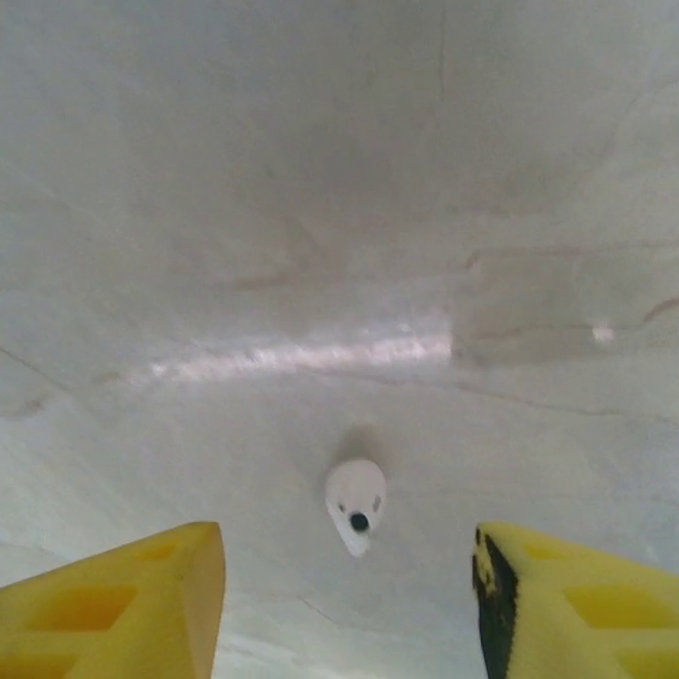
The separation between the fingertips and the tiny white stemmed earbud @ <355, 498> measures 3.2 centimetres.
